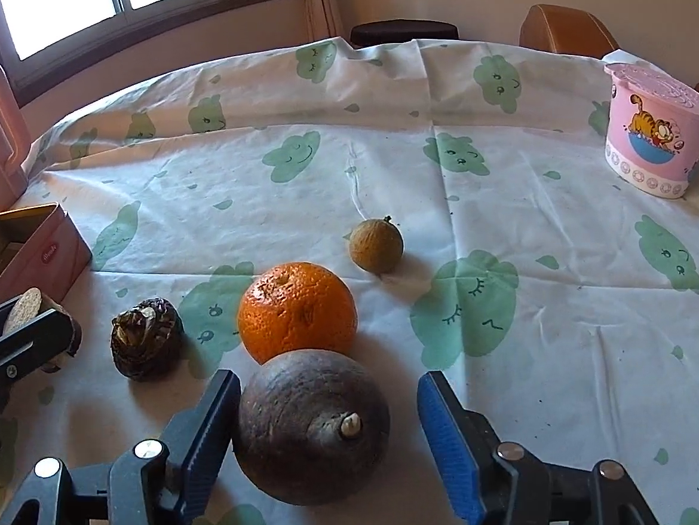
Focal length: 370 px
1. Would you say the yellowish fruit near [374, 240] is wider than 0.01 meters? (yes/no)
yes
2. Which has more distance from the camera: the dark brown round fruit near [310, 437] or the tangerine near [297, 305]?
the tangerine
